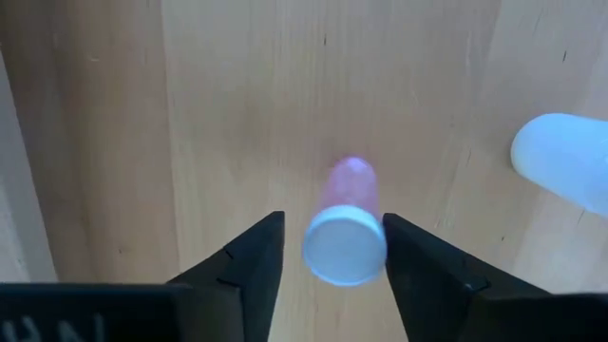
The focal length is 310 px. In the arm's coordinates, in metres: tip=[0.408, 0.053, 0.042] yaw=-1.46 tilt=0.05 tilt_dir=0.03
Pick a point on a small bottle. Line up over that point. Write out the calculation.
Small bottle: pixel (560, 142)
Going straight down, the gripper lands at: (335, 227)
Error right in the image ≈ 0.089 m
Error up in the image ≈ 0.026 m
Image right, in the arm's axes = (cos(yaw), sin(yaw)) = (cos(-1.46), sin(-1.46)) = (0.111, -0.994)
Image up, in the arm's axes = (-sin(yaw), cos(yaw)) = (0.994, 0.111)
Move = error right * image right + error up * image up = 0.089 * (0.111, -0.994) + 0.026 * (0.994, 0.111) = (0.036, -0.086) m
New position = tip + move = (0.408, 0.053) + (0.036, -0.086) = (0.444, -0.033) m
Distance to move = sqrt(0.036^2 + (-0.086)^2) = 0.093 m
Already lined up (within 0.02 m)? 0.093 >= 0.02, so no
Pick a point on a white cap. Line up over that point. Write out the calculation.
White cap: pixel (345, 240)
Going straight down, the gripper lands at: (335, 227)
Error right in the image ≈ 0.001 m
Error up in the image ≈ 0.006 m (as if seen from straight overhead; perspective puts the point's pixel below the landing spot)
Image right, in the arm's axes = (cos(yaw), sin(yaw)) = (cos(-1.46), sin(-1.46)) = (0.111, -0.994)
Image up, in the arm's axes = (-sin(yaw), cos(yaw)) = (0.994, 0.111)
Move = error right * image right + error up * image up = 0.001 * (0.111, -0.994) + 0.006 * (0.994, 0.111) = (0.006, 0.000) m
New position = tip + move = (0.408, 0.053) + (0.006, 0.000) = (0.414, 0.053) m
Distance to move = sqrt(0.006^2 + 0.000^2) = 0.006 m
Already lined up (within 0.02 m)? 0.006 < 0.02, so yes
